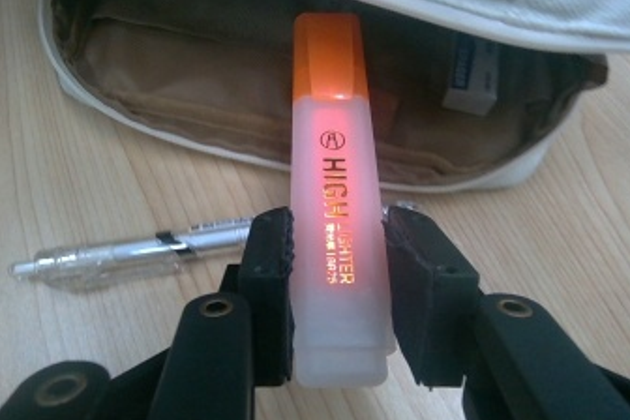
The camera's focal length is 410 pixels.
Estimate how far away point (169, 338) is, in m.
0.14
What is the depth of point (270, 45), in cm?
18.1
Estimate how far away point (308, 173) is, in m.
0.09
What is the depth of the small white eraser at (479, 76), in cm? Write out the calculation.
True size ~ 1.7 cm
Endpoints: (455, 71), (497, 80)
Apparent size = sqrt((497 - 455)**2 + (80 - 71)**2) = 43 px
Distance = focal length * true size / apparent size = 410 * 1.7 / 43 = 16.2 cm
